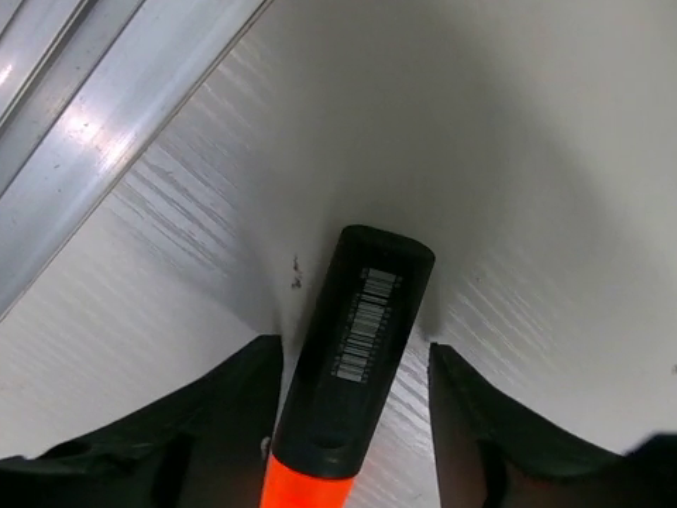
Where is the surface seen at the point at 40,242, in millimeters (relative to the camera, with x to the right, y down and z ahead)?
(-76, -3, 146)

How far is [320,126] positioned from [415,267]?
1.56 inches

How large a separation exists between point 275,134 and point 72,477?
9.4cm

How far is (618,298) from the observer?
0.489ft

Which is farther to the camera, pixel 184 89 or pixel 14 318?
pixel 14 318

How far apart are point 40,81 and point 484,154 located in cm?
10.4

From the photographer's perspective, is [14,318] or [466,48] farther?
[14,318]

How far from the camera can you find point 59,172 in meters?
0.14

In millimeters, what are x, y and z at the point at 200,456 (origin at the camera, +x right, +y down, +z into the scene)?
(-21, 31, 86)

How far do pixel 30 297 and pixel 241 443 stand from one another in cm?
8.0

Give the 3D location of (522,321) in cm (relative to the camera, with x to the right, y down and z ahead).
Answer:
(5.2, 1.9, 15.2)

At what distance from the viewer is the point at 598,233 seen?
0.461 ft

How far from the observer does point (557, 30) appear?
12.0cm

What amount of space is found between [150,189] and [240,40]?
42mm

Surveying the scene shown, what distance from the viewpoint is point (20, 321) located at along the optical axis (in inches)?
6.10

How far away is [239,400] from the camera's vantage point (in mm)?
108

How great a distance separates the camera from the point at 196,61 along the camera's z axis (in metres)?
0.13

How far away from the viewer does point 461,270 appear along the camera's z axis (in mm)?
145

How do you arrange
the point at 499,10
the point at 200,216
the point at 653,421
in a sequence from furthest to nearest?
1. the point at 653,421
2. the point at 200,216
3. the point at 499,10

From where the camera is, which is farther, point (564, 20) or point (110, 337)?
point (110, 337)

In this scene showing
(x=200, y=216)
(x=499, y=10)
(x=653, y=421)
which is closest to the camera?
(x=499, y=10)

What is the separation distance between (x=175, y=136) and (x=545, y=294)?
103 mm

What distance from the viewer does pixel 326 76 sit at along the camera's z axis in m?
0.12
